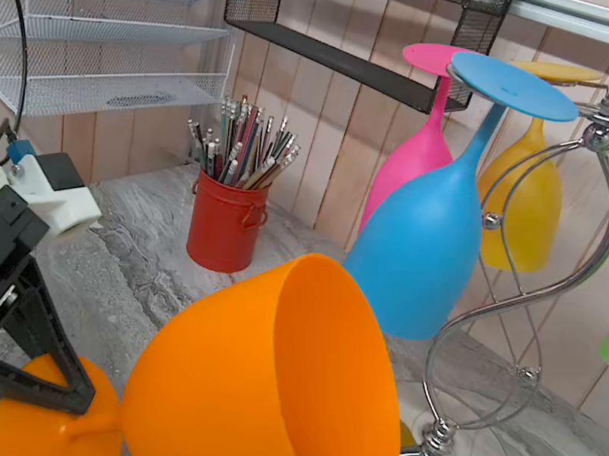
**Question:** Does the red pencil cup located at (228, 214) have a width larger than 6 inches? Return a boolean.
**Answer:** False

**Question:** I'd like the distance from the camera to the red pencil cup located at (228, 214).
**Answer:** About 61.7 centimetres.

